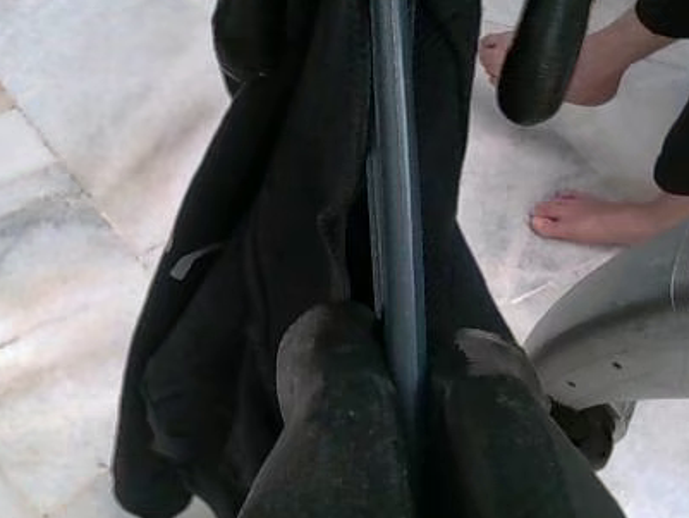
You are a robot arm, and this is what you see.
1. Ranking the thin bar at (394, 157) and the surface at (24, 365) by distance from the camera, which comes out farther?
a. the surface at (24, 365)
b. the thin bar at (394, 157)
a
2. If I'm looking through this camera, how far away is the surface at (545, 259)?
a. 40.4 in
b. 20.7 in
a
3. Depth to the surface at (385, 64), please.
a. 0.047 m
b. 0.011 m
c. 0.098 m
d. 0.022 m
c
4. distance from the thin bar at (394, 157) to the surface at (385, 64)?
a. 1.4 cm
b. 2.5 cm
a
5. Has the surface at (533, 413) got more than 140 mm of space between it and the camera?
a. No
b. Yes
a
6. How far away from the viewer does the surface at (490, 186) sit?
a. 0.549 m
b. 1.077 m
b
